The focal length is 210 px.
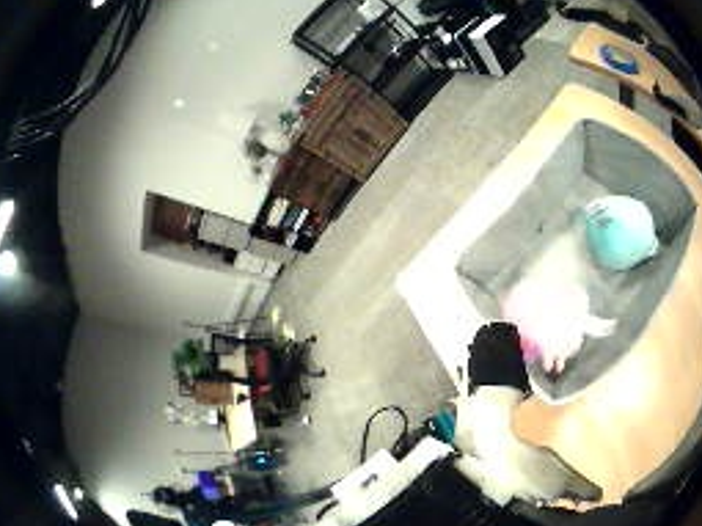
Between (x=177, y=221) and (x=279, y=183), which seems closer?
(x=279, y=183)

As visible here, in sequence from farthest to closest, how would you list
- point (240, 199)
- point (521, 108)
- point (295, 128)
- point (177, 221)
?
1. point (177, 221)
2. point (240, 199)
3. point (295, 128)
4. point (521, 108)

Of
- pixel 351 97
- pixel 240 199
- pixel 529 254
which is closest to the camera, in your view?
pixel 529 254

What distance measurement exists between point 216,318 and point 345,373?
3.12 meters

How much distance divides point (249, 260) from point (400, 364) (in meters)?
2.62

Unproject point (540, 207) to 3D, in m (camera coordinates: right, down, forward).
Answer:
(0.310, -0.093, 0.254)

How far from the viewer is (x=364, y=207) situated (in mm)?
2056

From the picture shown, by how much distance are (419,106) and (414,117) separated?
0.527ft

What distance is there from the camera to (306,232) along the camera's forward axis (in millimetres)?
2624

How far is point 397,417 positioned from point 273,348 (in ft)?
6.30

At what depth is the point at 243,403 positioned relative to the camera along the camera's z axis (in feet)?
5.24

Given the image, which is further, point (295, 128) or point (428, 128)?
point (295, 128)

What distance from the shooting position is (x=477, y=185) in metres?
1.13

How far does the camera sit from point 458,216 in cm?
44.8

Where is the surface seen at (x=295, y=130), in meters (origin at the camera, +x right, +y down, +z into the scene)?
(-0.580, -1.366, 1.903)

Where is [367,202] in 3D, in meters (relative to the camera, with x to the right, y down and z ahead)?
(0.162, -0.610, 2.039)

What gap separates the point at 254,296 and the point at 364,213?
253.2cm

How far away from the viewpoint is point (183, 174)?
1.76 m

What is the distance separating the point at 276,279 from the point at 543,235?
3.52 metres

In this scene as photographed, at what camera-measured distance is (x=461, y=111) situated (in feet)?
4.48

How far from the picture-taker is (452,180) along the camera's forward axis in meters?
1.30

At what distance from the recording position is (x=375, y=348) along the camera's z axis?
1.46 m
